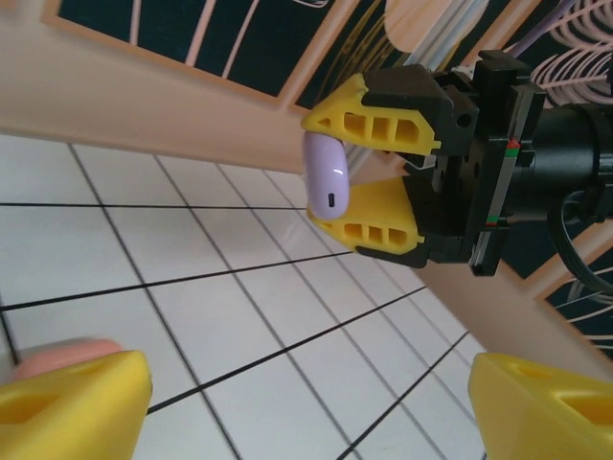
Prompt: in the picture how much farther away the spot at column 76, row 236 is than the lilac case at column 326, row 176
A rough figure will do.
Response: 14 centimetres.

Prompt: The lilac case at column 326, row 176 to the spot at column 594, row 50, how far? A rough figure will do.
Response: 65 centimetres.

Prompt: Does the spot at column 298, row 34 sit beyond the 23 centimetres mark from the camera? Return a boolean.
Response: True

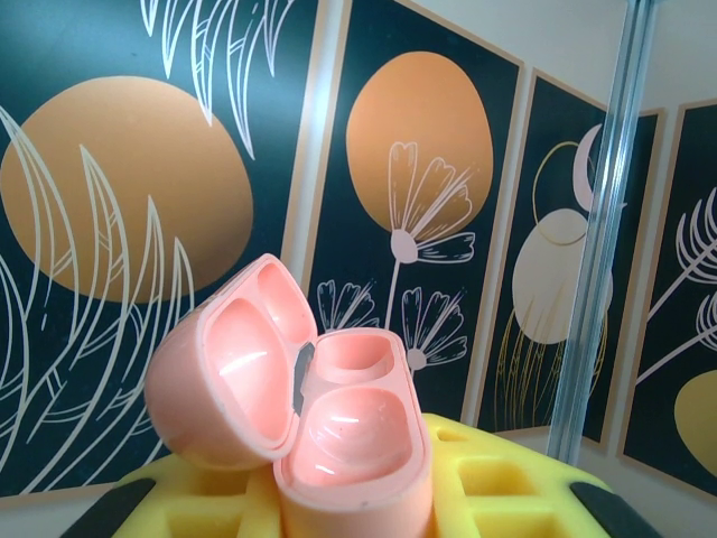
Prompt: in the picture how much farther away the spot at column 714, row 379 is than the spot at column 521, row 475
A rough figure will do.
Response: 61 centimetres.

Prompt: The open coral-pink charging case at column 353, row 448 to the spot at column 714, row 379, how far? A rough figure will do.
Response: 84 centimetres.

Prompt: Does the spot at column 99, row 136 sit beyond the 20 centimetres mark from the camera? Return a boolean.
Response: True

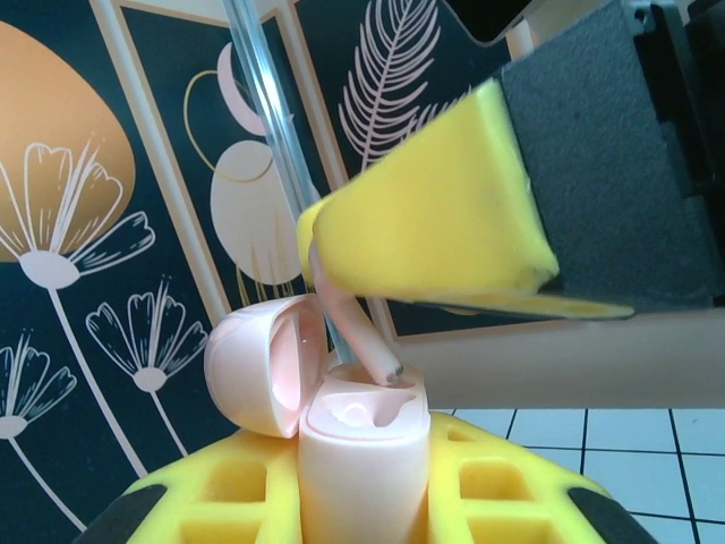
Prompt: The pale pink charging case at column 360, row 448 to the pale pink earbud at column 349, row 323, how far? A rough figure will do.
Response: 3 centimetres.

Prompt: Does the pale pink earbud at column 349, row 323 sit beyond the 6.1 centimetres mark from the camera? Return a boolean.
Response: True

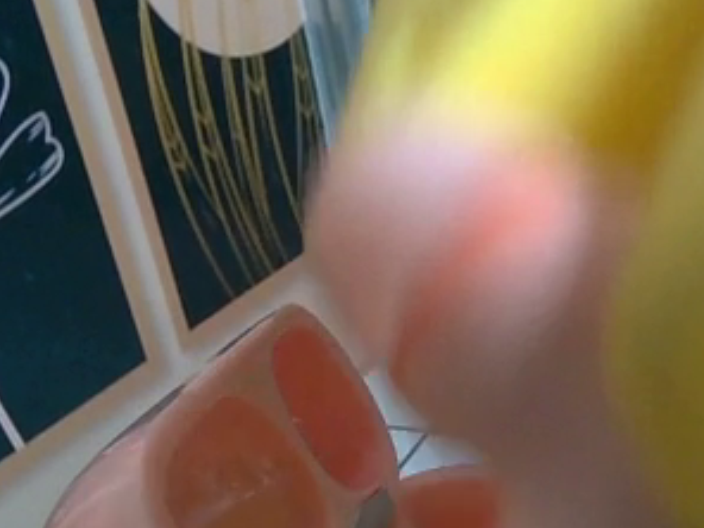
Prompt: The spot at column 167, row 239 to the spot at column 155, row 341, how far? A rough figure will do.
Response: 7 centimetres.

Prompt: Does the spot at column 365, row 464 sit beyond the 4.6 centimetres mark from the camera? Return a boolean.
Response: True

